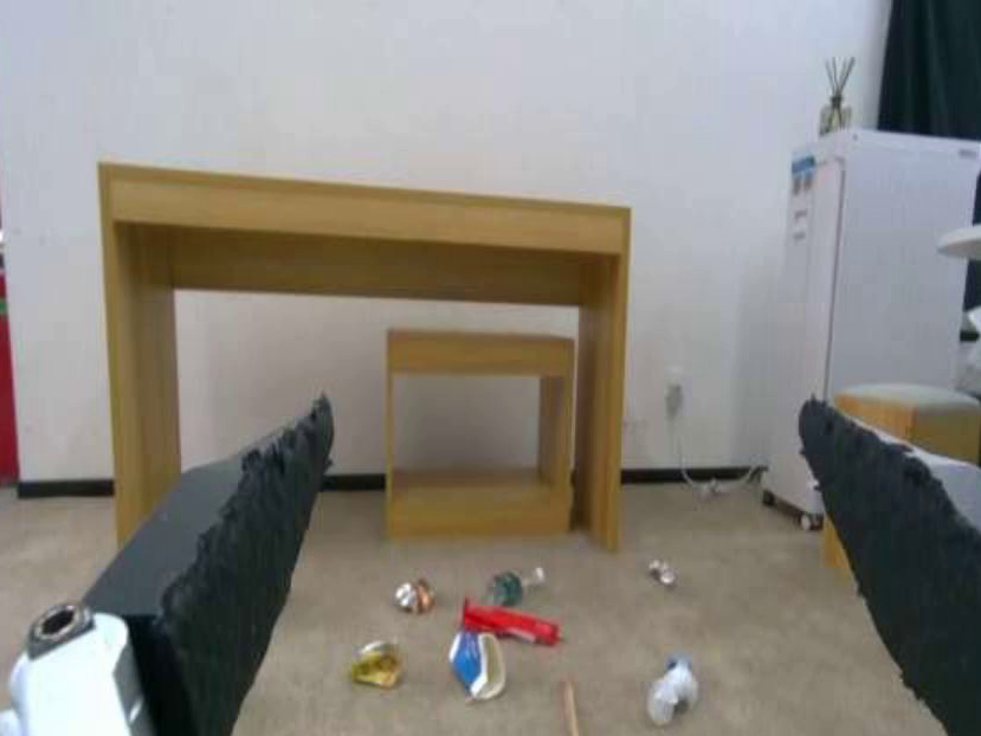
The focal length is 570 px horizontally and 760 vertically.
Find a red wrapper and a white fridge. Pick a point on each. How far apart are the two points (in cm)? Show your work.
Red wrapper: at (509, 621), depth ≈ 122.0 cm
White fridge: at (871, 309), depth ≈ 185.0 cm
Offset in the image plane ≈ 132.6 cm
Depth offset = 185.0 − 122.0 = 63.0 cm
Total distance = √(offset in the image plane² + depth offset²) = √(132.6² + 63.0²) = 146.8 cm
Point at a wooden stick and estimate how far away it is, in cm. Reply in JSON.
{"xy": [574, 730], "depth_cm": 94.3}
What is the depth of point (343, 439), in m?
2.081
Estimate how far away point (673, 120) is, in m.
2.238
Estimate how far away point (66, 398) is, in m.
1.875
